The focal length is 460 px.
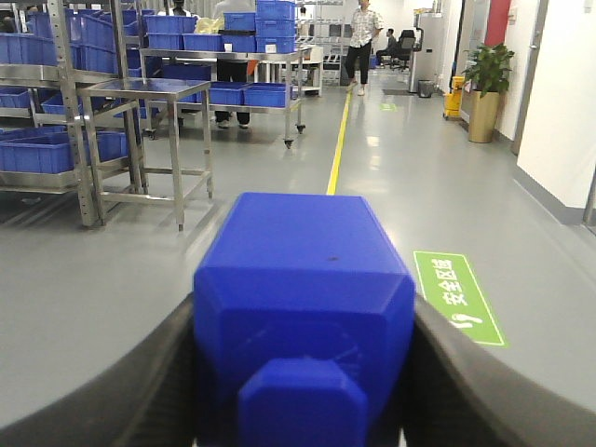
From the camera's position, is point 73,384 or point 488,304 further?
point 488,304

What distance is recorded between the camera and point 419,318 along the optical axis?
100 mm

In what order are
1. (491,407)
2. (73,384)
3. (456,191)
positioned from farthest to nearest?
(456,191)
(73,384)
(491,407)

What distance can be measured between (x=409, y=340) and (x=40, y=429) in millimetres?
67

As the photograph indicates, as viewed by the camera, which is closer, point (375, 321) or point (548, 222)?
point (375, 321)

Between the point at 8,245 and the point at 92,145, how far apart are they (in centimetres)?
66.2

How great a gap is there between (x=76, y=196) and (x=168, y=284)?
4.597 ft

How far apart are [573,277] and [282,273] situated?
2.56 m

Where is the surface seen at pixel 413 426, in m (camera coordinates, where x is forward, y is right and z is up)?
(0.095, 0.023, -0.044)

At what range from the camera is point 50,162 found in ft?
7.72

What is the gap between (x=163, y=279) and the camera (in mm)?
2104

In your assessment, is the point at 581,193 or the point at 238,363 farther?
the point at 581,193

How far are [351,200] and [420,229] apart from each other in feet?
8.81

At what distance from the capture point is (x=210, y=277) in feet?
0.30

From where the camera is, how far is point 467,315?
191.4 cm

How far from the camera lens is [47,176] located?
7.782 ft

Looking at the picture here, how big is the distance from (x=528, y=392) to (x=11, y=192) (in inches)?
142.75

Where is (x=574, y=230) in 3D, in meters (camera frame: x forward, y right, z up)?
(2.779, 1.640, -0.128)

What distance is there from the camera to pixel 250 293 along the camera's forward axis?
0.09 m

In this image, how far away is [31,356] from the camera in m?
1.60

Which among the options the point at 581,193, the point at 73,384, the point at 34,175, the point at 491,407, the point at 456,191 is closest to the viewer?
the point at 491,407

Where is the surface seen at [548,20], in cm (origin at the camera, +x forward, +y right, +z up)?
(330.2, 177.2, 134.5)

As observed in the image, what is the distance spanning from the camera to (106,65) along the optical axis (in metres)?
2.78
